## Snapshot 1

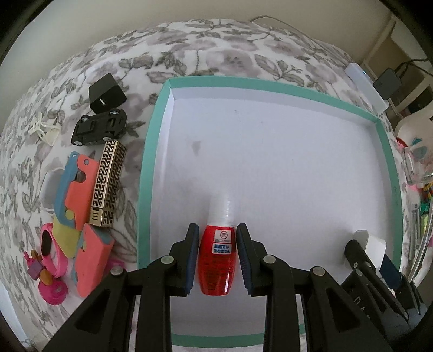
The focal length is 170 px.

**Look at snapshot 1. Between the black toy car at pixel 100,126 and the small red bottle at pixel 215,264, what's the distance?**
160 millimetres.

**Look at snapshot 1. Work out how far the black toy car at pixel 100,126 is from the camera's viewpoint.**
126 millimetres.

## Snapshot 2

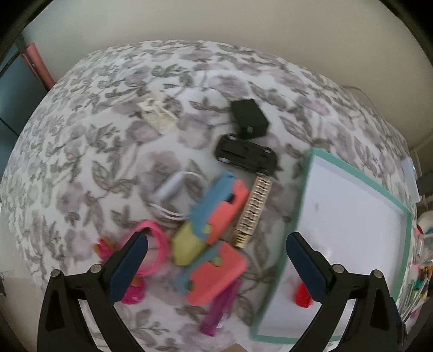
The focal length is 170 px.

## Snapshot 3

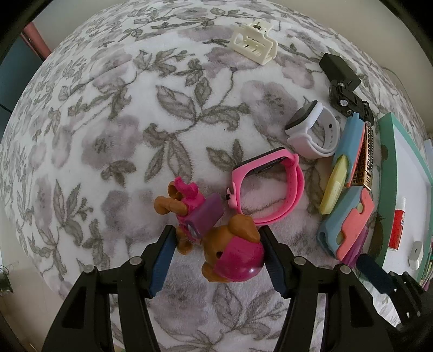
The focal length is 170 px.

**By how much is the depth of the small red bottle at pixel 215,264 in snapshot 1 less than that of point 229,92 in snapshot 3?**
39 millimetres.

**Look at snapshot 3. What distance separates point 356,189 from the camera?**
114 millimetres.

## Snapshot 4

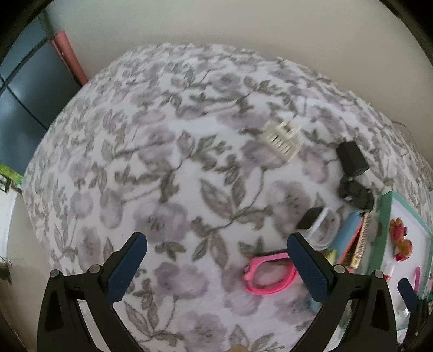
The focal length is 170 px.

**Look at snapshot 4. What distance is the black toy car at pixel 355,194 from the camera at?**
156 millimetres.

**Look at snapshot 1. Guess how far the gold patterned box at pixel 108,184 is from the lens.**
122 millimetres.

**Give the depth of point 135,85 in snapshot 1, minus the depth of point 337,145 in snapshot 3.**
41 millimetres.

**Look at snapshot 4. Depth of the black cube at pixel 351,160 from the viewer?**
170 millimetres.

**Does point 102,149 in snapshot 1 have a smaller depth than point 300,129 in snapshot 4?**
Yes.

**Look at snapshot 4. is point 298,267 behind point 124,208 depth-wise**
No.

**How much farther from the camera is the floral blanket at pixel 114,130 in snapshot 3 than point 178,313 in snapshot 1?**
26 millimetres.

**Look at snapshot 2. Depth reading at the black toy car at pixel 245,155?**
168 millimetres.

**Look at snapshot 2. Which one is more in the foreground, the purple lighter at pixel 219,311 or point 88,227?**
The purple lighter at pixel 219,311.

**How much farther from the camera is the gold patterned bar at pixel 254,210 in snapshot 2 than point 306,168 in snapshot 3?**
33 millimetres.

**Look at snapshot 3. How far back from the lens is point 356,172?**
129 millimetres.

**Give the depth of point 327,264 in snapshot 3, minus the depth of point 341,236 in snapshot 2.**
-37 millimetres.

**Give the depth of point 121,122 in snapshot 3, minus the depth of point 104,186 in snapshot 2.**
-45 millimetres.

